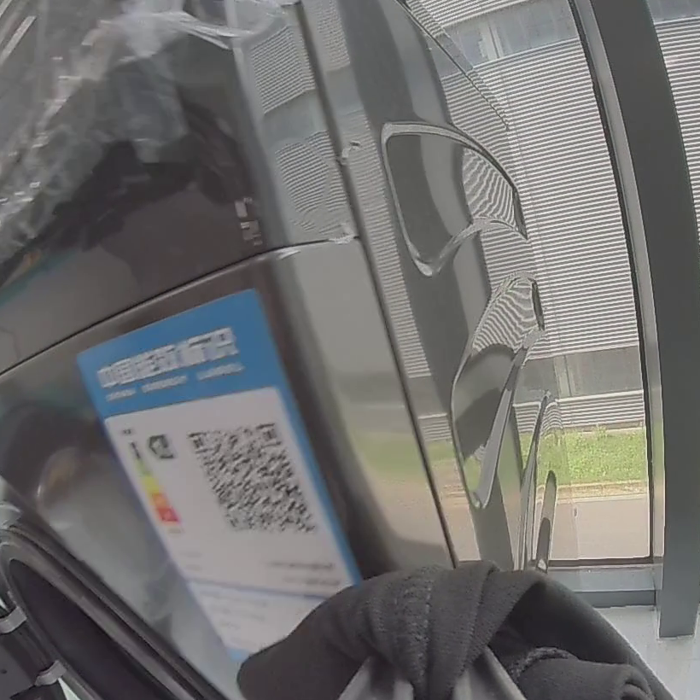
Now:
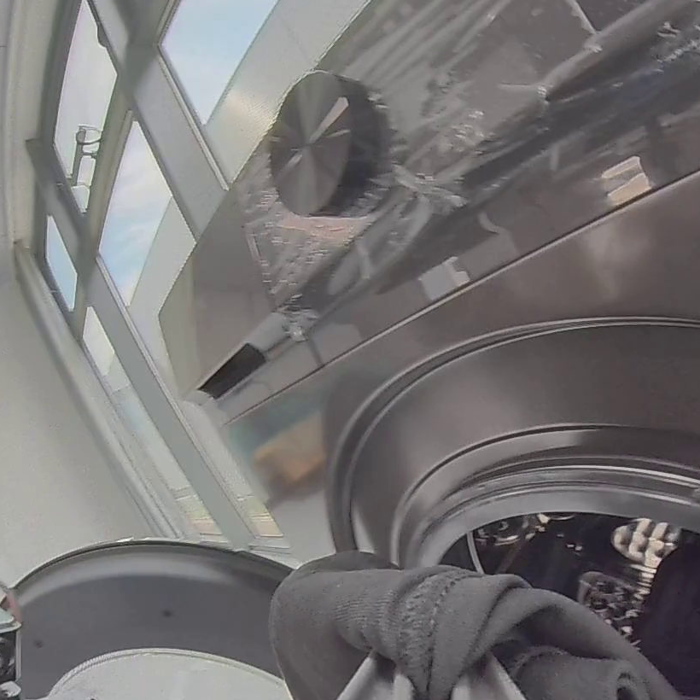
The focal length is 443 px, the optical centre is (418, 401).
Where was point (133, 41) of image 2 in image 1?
out of view
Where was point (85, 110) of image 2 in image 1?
out of view
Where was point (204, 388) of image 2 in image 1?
out of view
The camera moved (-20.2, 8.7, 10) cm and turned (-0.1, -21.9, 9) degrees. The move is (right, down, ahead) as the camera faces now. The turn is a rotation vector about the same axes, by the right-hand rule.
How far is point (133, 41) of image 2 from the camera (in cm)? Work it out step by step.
Match in image 1: out of view, so can't triangulate
Depth ~ 111.3 cm
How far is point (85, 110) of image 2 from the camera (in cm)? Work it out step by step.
Match in image 1: out of view, so can't triangulate
Depth ~ 156.6 cm
